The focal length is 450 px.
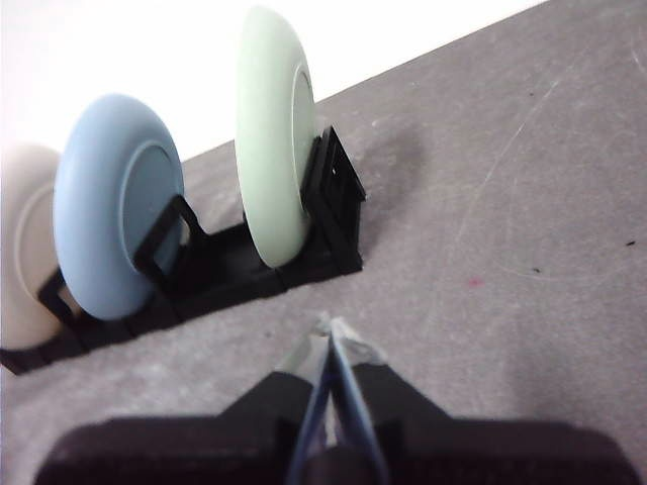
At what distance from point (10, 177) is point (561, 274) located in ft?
1.425

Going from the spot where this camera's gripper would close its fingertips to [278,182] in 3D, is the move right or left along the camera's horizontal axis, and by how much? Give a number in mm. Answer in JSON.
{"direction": "left", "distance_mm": 34}

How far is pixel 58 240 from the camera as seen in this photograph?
1.054 ft

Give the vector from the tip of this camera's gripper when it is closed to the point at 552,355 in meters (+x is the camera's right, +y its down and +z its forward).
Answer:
(0.113, 0.033, 0.101)

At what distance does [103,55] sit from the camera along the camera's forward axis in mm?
749

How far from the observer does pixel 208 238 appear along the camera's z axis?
48.8 cm

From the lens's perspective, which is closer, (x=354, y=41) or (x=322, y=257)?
(x=322, y=257)

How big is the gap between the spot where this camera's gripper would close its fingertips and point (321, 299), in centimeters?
22.3

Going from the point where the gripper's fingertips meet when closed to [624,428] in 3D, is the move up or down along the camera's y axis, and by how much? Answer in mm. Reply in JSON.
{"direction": "down", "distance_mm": 55}

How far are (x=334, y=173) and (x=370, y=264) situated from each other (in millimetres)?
83

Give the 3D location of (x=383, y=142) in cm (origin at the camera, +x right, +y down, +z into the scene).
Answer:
(6.0, -11.3, 52.2)

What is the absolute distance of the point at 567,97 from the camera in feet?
1.363

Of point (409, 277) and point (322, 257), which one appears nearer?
point (409, 277)

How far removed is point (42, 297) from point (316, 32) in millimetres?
526

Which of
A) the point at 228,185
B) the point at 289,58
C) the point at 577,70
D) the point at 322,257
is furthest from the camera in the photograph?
the point at 228,185

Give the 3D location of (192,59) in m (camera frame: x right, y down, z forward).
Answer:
(-0.225, -0.296, 0.743)

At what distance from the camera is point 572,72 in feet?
1.464

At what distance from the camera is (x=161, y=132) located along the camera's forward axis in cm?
42.2

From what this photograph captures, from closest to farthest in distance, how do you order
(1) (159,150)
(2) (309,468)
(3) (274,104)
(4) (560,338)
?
(2) (309,468) → (4) (560,338) → (3) (274,104) → (1) (159,150)

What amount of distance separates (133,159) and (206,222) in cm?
21.5

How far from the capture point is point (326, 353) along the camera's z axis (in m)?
0.107

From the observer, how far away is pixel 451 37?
0.687 meters

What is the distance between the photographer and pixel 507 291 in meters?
0.279

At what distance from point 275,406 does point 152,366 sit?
348 mm

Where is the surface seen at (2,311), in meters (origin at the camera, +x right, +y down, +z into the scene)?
(-0.282, 0.061, 0.392)

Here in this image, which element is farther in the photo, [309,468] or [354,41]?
[354,41]

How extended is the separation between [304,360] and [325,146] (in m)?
0.299
